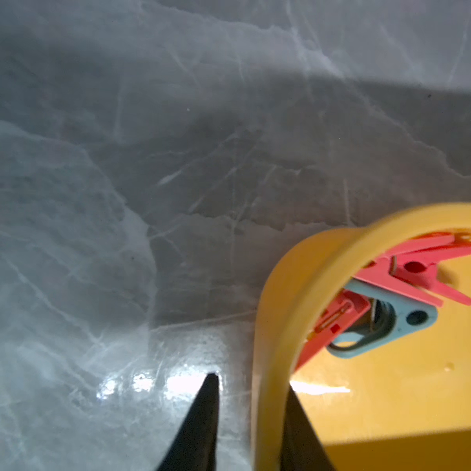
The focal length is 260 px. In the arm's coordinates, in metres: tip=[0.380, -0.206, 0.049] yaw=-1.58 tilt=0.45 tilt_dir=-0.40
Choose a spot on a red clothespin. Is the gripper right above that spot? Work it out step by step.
Red clothespin: at (347, 308)
Going straight down, the gripper lands at: (250, 385)
Offset right in the picture ≈ 0.043 m
Offset up in the picture ≈ 0.020 m
Picture right, in the arm's axes = (cos(yaw), sin(yaw)) = (cos(-1.58), sin(-1.58)) = (-0.009, -1.000)
Picture up, in the arm's axes = (-sin(yaw), cos(yaw)) = (1.000, -0.009)
Move = offset right × picture right + offset up × picture up = 0.043 × (-0.009, -1.000) + 0.020 × (1.000, -0.009) = (0.020, -0.043) m
New position = tip + move = (0.380, -0.206) + (0.020, -0.043) = (0.400, -0.249) m
Distance to move = √(0.020² + (-0.043)²) = 0.047 m
Lined up (within 0.02 m)? 0.047 ≥ 0.02, so no
